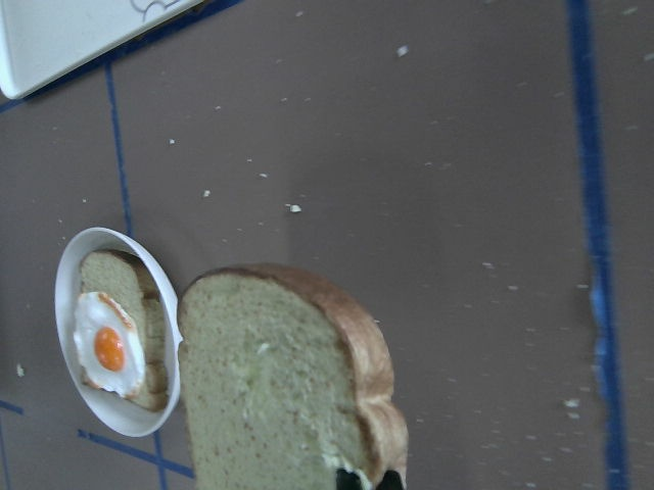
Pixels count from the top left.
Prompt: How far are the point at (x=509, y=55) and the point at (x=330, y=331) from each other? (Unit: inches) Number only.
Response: 7.5

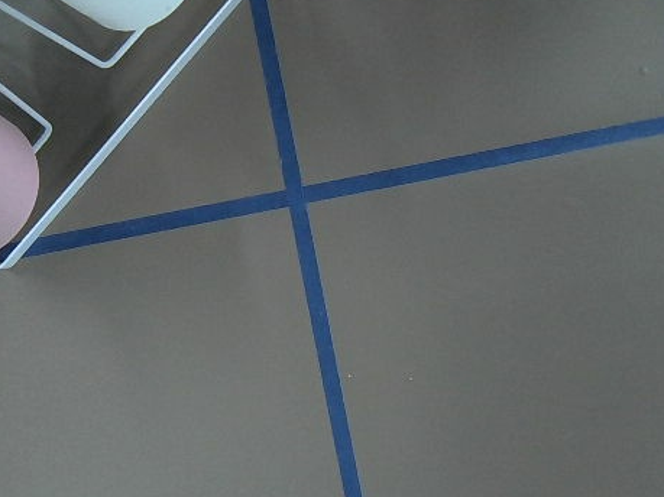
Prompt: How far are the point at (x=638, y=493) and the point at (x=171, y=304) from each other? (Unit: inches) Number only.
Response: 11.5

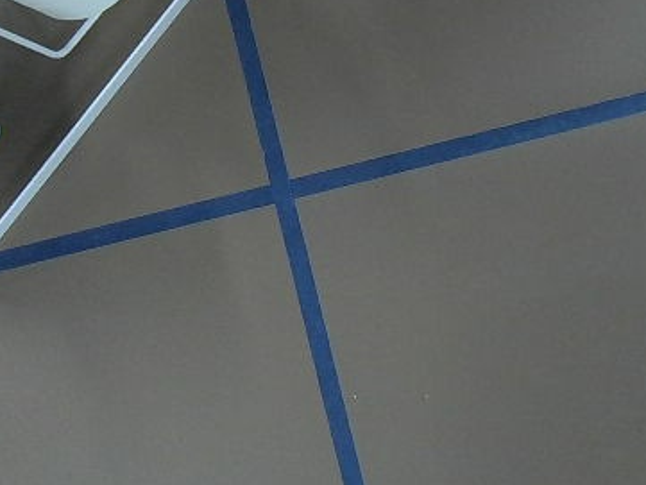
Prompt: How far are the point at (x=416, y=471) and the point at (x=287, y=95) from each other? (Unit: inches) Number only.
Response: 7.8

